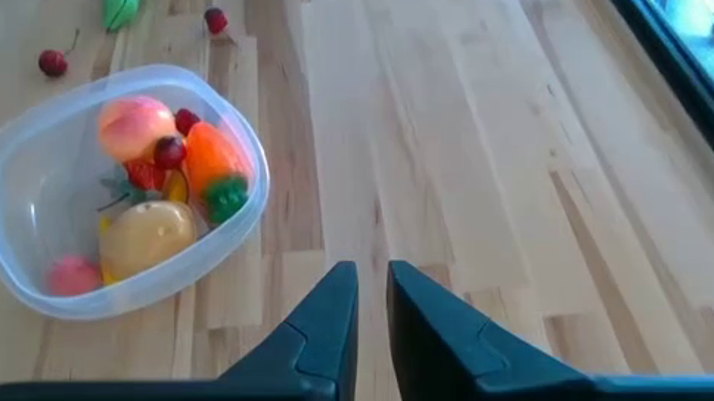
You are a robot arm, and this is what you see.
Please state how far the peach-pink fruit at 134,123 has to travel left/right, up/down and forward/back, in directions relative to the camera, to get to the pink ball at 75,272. 1.9 centimetres left / 9.8 centimetres down / 4.3 centimetres back
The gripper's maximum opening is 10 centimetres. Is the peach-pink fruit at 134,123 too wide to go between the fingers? no
